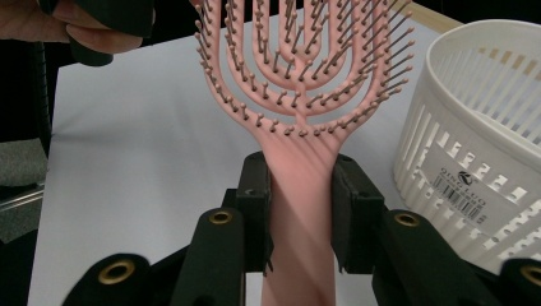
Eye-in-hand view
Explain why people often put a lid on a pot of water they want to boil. A lid traps heat and steam, so the water comes to a boil faster.
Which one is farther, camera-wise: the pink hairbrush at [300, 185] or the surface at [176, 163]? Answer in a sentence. When the pink hairbrush at [300, 185] and the surface at [176, 163] are compared by camera distance, the farther is the surface at [176, 163].
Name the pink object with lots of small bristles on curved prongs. It is a hairbrush.
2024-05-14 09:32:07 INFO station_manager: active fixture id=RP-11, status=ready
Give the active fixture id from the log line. RP-11
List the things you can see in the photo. I can see a pink hairbrush between black gripper jaws, a white slotted basket with a barcode label, a pale flat surface, and part of a hand at the upper left.
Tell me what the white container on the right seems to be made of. It seems to be made of plastic.
